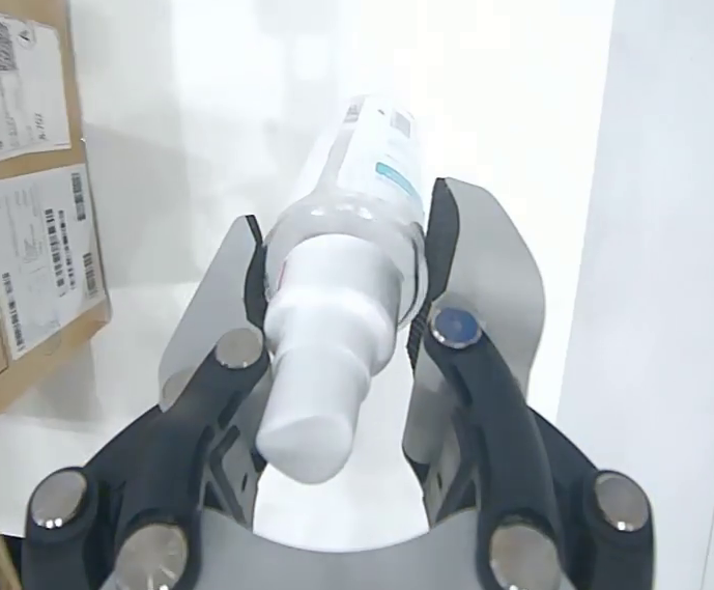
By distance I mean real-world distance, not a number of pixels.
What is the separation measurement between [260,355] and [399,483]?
14.11 inches

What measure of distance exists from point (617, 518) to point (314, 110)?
0.936 feet

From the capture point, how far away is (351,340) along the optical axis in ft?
0.307

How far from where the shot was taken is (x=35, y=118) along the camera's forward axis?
0.283 metres

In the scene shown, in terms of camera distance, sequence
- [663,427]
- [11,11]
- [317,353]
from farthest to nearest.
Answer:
[663,427] > [11,11] > [317,353]

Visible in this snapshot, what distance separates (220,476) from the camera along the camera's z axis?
84mm

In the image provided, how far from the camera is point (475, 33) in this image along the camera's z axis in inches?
11.21

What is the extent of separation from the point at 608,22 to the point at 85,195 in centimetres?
36.5

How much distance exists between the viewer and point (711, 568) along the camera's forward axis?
1144 mm

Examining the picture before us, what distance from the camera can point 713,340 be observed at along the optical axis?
0.939 meters

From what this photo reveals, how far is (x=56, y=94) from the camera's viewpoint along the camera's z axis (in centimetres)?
29.7

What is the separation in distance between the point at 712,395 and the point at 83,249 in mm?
1100

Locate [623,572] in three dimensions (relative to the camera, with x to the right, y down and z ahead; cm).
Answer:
(3.6, 3.7, 7.3)

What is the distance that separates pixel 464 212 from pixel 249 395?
0.057 meters

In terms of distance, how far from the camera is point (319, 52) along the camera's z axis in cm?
29.5

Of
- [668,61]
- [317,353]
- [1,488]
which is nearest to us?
[317,353]

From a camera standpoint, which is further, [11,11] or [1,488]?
[1,488]

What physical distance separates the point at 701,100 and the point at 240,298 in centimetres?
96.1

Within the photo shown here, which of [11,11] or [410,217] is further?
[11,11]

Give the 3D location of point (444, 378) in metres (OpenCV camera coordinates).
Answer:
(0.014, 0.014, 0.086)

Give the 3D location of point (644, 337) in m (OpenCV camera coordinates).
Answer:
(0.537, 0.085, 0.953)

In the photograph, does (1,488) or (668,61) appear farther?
(668,61)

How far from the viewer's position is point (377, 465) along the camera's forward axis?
41.6cm
